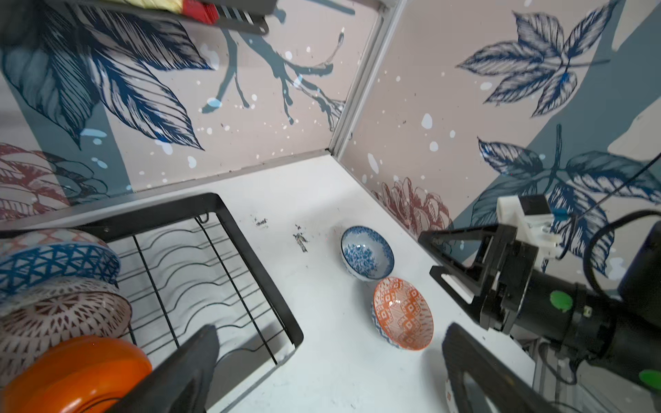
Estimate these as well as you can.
Question: In image terms, is the dark blue geometric bowl at 53,264 left of the end effector? (yes/no)
Answer: Yes

Question: After going 4 centimetres forward, am I still short of the plain orange bowl at 75,372? (yes/no)
Answer: Yes

Question: Need depth of the radial-patterned bowl at 60,318 from the camera.
Answer: 26.7 centimetres

Question: Does pointing the jaws straight at the plain orange bowl at 75,372 require an upward or a downward shift in the gripper camera image?
Answer: Down

Question: lateral offset of the plain orange bowl at 75,372 from the gripper fingers?
Answer: Left: 20.8 centimetres

Question: How far does the arm still need to advance before the fingertips are even with the dark blue geometric bowl at 53,264?
Answer: 13.1 centimetres

